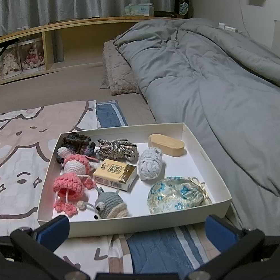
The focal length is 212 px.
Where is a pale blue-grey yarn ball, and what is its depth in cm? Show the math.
Location: (150, 163)
Edges: (137, 164), (164, 164)
Apparent size = 164 - 137 = 27 px
Actual size ~ 5.4 cm
Depth = focal length * actual size / apparent size = 212 * 5.4 / 27 = 42.4 cm
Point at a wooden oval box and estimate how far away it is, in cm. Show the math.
Location: (166, 145)
Edges: (148, 139), (185, 151)
Apparent size = sqrt((185 - 148)**2 + (151 - 139)**2) = 39 px
Actual size ~ 9.4 cm
Depth = focal length * actual size / apparent size = 212 * 9.4 / 39 = 51.1 cm
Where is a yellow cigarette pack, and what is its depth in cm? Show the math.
Location: (115, 177)
Edges: (97, 167), (135, 179)
Apparent size = sqrt((135 - 97)**2 + (179 - 167)**2) = 40 px
Actual size ~ 7.8 cm
Depth = focal length * actual size / apparent size = 212 * 7.8 / 40 = 41.3 cm
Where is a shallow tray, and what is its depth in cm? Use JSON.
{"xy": [204, 174], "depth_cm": 43.0}
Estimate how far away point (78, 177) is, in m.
0.40
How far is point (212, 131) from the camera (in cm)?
46.1
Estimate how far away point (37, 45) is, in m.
1.03
